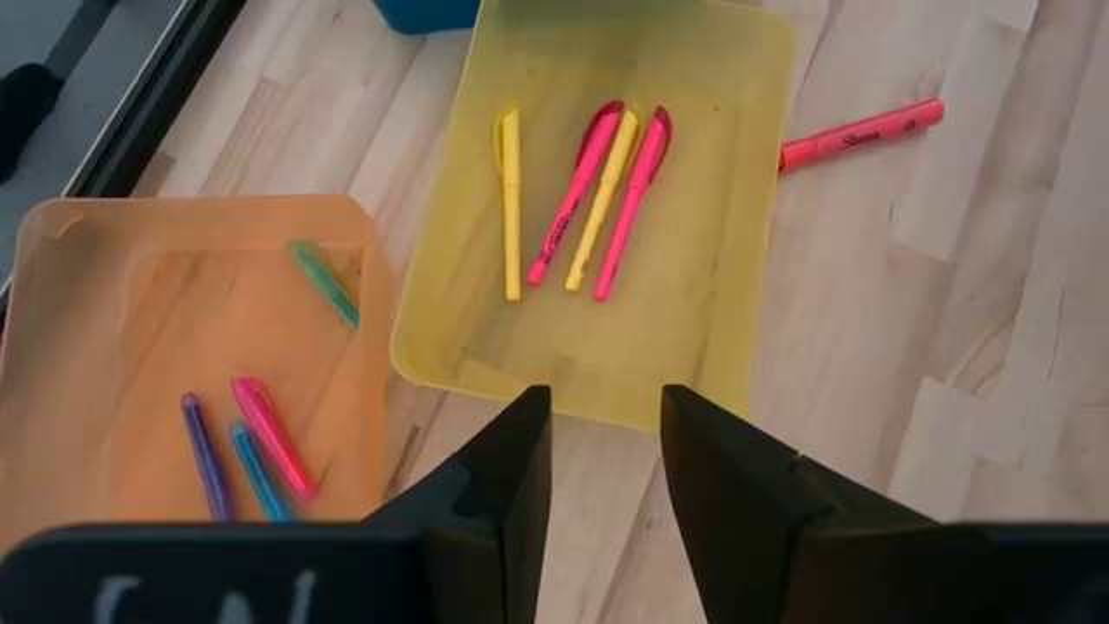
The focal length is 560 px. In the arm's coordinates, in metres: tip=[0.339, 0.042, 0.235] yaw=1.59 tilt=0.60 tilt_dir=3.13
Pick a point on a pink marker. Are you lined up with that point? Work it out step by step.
Pink marker: pixel (655, 144)
Going straight down, the gripper lands at: (570, 448)
Offset right in the image ≈ 0.057 m
Offset up in the image ≈ 0.195 m
Image right, in the arm's axes = (cos(yaw), sin(yaw)) = (cos(1.59), sin(1.59)) = (-0.019, 1.000)
Image up, in the arm's axes = (-sin(yaw), cos(yaw)) = (-1.000, -0.019)
Move = offset right × image right + offset up × image up = 0.057 × (-0.019, 1.000) + 0.195 × (-1.000, -0.019) = (-0.196, 0.053) m
Target = tip + move = (0.339, 0.042) + (-0.196, 0.053) = (0.143, 0.095) m
Distance to move = √((-0.196)² + 0.053²) = 0.203 m
Lined up (within 0.02 m)? 0.203 ≥ 0.02, so no
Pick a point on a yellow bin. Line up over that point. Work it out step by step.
Yellow bin: pixel (687, 54)
Going straight down, the gripper lands at: (570, 448)
Offset right in the image ≈ 0.083 m
Offset up in the image ≈ 0.270 m
Image right, in the arm's axes = (cos(yaw), sin(yaw)) = (cos(1.59), sin(1.59)) = (-0.019, 1.000)
Image up, in the arm's axes = (-sin(yaw), cos(yaw)) = (-1.000, -0.019)
Move = offset right × image right + offset up × image up = 0.083 × (-0.019, 1.000) + 0.270 × (-1.000, -0.019) = (-0.272, 0.078) m
Target = tip + move = (0.339, 0.042) + (-0.272, 0.078) = (0.067, 0.120) m
Distance to move = √((-0.272)² + 0.078²) = 0.283 m
Lined up before the move (within 0.02 m)? 0.283 ≥ 0.02, so no
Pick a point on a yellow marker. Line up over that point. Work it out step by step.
Yellow marker: pixel (506, 130)
Going straight down, the gripper lands at: (570, 448)
Offset right in the image ≈ -0.042 m
Offset up in the image ≈ 0.205 m
Image right, in the arm's axes = (cos(yaw), sin(yaw)) = (cos(1.59), sin(1.59)) = (-0.019, 1.000)
Image up, in the arm's axes = (-sin(yaw), cos(yaw)) = (-1.000, -0.019)
Move = offset right × image right + offset up × image up = -0.042 × (-0.019, 1.000) + 0.205 × (-1.000, -0.019) = (-0.204, -0.046) m
Target = tip + move = (0.339, 0.042) + (-0.204, -0.046) = (0.135, -0.004) m
Distance to move = √((-0.204)² + (-0.046)²) = 0.209 m
Lined up before the move (within 0.02 m)? 0.209 ≥ 0.02, so no
